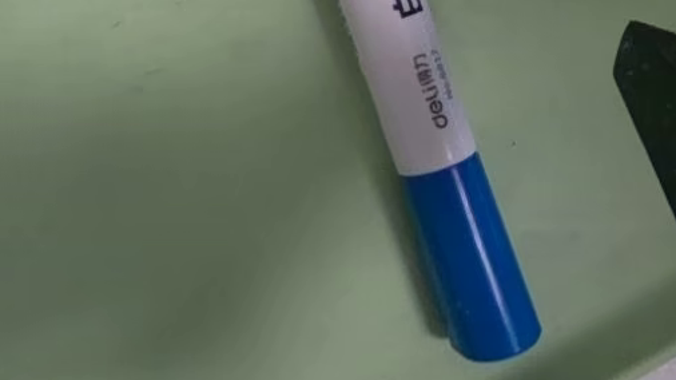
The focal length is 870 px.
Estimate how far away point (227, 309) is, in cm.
17.2
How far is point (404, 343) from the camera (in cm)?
17.4
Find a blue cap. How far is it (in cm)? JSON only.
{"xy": [474, 276], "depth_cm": 16.0}
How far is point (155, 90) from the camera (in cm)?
17.0
